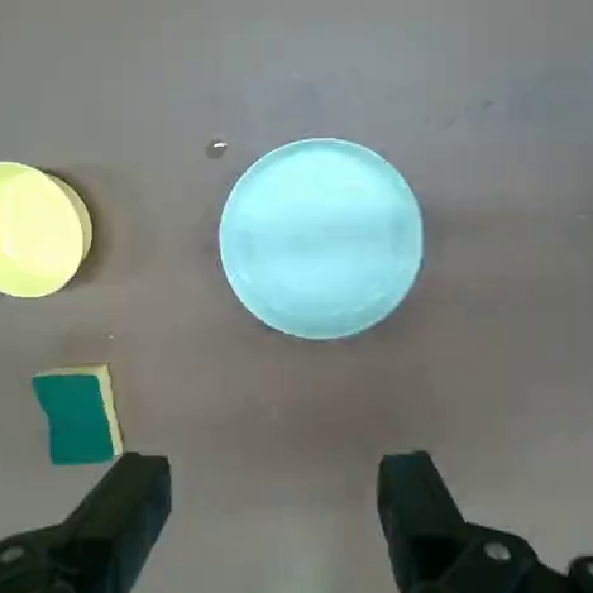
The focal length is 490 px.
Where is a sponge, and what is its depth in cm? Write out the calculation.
Position in the image: (77, 414)
Opposite edges: (68, 367), (86, 463)
Span in pixels = √((86 − 68)² + (463 − 367)²) = 98 px
True span ≈ 10.6 cm
Distance from the camera = focal length × true span / span in pixels = 490 × 10.6 / 98 = 53.0 cm
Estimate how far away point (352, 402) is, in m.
0.512
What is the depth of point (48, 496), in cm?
56.6
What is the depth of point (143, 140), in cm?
43.9
